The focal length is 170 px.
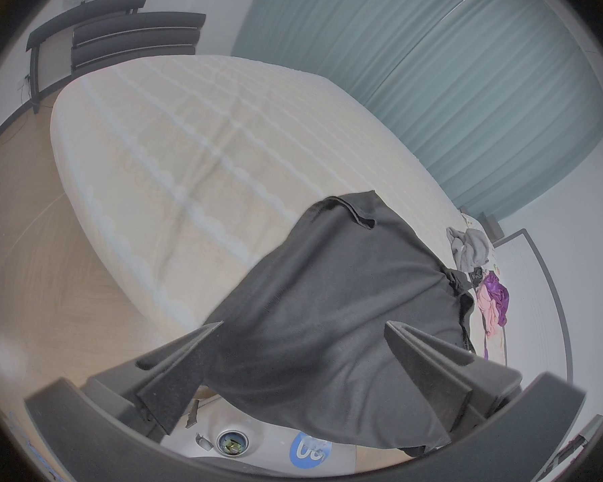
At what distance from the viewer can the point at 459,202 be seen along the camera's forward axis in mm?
1290

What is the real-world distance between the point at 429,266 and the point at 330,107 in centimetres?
60.4

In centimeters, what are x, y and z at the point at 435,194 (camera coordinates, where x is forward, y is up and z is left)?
(76.3, 25.0, -70.6)

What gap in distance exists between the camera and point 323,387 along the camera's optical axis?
5.22 inches

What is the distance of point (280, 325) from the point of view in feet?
0.47

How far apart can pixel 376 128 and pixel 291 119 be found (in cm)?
64.5

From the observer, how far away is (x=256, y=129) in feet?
0.85

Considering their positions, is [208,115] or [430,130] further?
[430,130]

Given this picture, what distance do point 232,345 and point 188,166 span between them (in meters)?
0.19

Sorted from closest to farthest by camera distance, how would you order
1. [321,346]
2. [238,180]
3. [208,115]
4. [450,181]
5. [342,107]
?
[321,346], [238,180], [208,115], [342,107], [450,181]

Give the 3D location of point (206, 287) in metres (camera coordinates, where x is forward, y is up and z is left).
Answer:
(0.133, -0.039, 0.079)

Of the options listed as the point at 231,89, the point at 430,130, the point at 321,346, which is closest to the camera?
the point at 321,346

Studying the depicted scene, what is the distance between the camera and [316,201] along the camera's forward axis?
0.806ft

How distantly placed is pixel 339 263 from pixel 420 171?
971mm

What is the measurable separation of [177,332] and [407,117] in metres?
1.77

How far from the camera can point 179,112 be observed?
7.66 inches

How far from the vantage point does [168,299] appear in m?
0.12

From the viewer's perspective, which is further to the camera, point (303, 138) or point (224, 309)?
point (303, 138)

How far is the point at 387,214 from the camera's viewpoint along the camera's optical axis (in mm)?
314

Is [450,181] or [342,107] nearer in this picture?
[342,107]

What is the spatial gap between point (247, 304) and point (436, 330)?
0.34 metres

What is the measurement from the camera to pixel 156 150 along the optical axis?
0.16 meters

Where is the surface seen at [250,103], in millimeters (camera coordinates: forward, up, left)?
(293, 282, 106)
